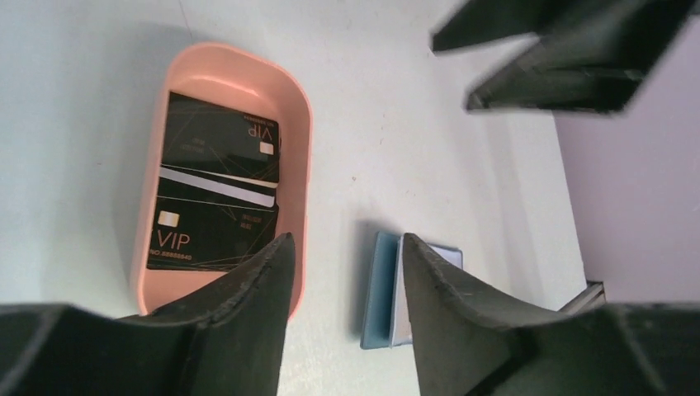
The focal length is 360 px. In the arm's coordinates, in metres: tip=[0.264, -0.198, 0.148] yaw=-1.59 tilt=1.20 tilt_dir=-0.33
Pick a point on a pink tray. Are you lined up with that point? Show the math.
Pink tray: at (217, 74)
Spot straight below the gripper: (233, 255)
Gap right in the picture: about -0.024 m
Gap up in the picture: about 0.129 m
Picture right, in the arm's axes = (cos(yaw), sin(yaw)) = (cos(-1.59), sin(-1.59)) = (-0.019, -1.000)
Picture up, in the arm's axes = (-sin(yaw), cos(yaw)) = (1.000, -0.019)
Move = gap right * picture right + gap up * picture up = -0.024 * (-0.019, -1.000) + 0.129 * (1.000, -0.019) = (0.129, 0.022) m
Goal = tip + move = (0.264, -0.198) + (0.129, 0.022) = (0.393, -0.176) m
Length of the move = sqrt(0.129^2 + 0.022^2) = 0.131 m
Lined up (within 0.02 m)? 0.131 >= 0.02, so no
